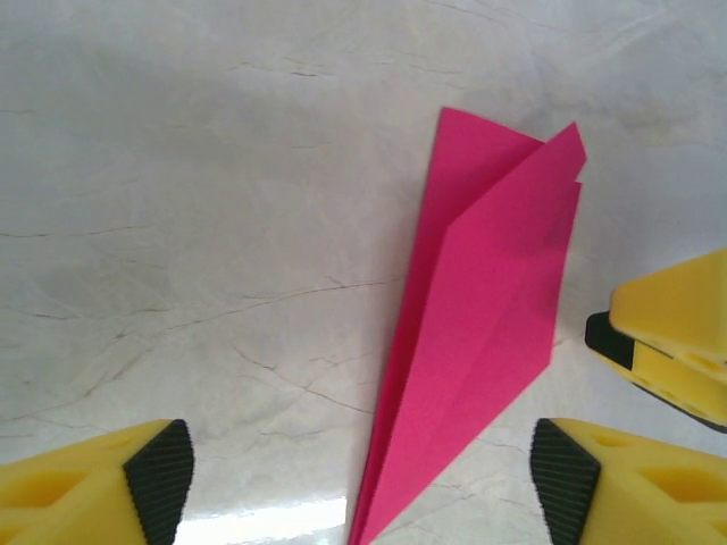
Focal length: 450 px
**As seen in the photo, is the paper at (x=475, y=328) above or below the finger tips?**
above

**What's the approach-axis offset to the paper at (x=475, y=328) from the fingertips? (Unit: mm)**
95 mm

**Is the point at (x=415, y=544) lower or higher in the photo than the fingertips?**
lower

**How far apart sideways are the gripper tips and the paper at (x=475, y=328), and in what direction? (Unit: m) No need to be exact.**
0.05 m to the right

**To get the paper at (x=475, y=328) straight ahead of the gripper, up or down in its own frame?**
down

